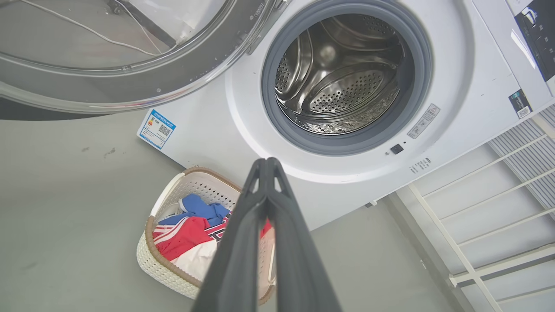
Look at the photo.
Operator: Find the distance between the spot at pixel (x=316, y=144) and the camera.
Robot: 539 millimetres
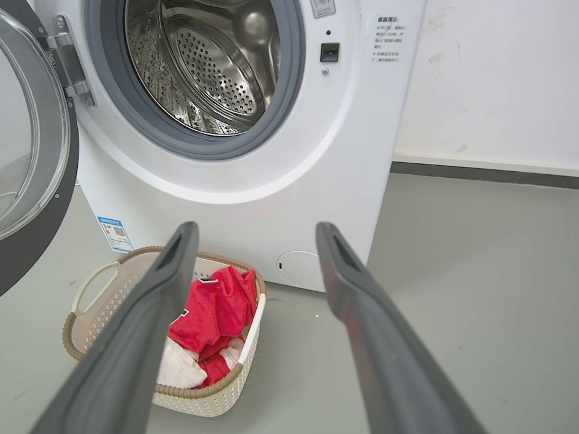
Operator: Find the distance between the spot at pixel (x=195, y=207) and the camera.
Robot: 562 millimetres
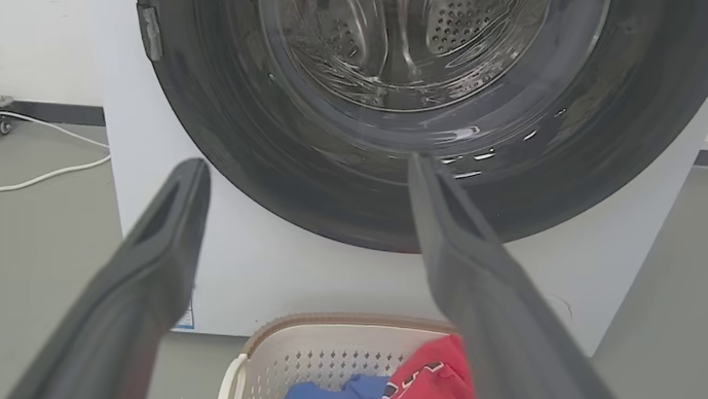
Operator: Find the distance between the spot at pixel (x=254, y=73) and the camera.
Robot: 450 millimetres
